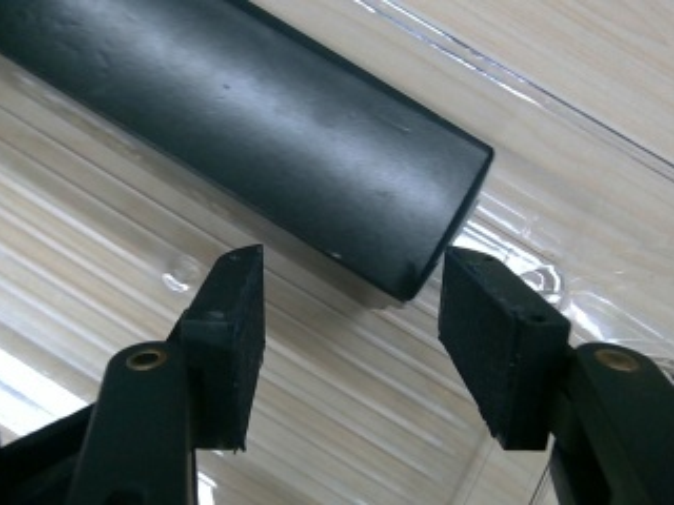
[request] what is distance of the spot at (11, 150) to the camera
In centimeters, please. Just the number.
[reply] 16.4
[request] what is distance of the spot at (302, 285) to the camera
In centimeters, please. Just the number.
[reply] 17.1
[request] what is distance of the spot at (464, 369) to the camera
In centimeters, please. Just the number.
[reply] 9.2
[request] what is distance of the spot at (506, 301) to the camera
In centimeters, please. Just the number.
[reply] 7.9
